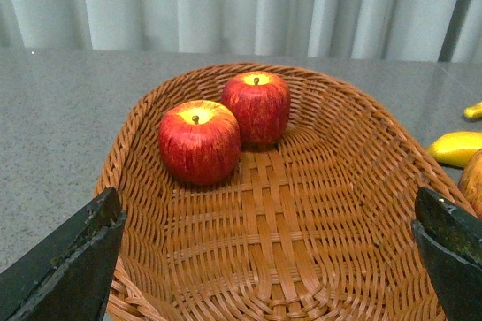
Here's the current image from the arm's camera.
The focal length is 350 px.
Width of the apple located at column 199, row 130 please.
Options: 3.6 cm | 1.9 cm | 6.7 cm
6.7 cm
